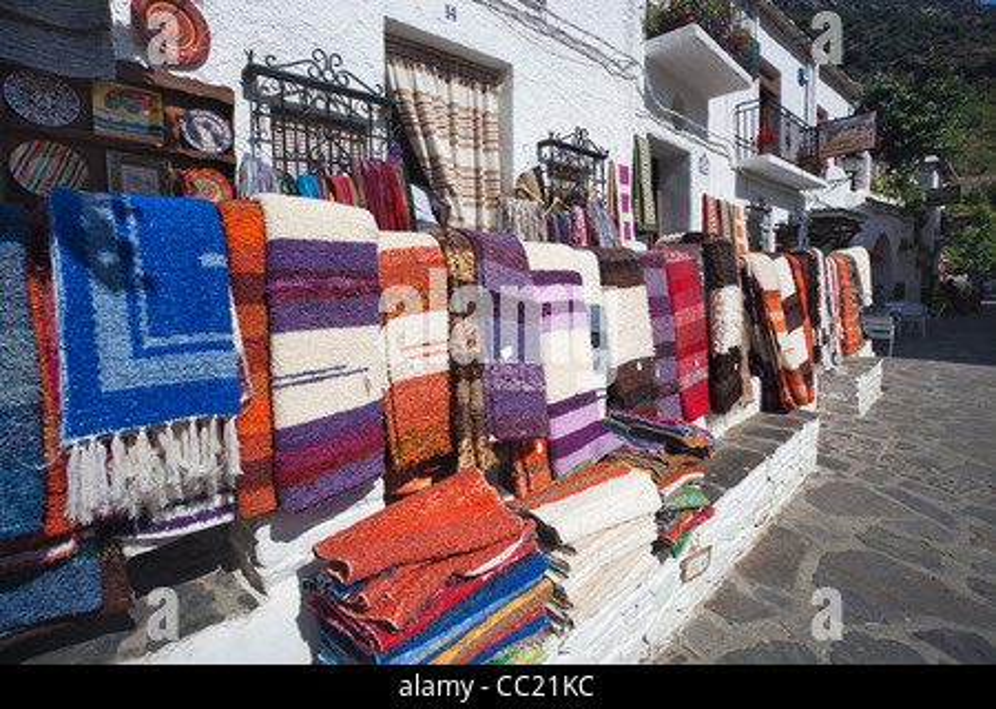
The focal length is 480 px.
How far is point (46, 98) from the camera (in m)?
2.274
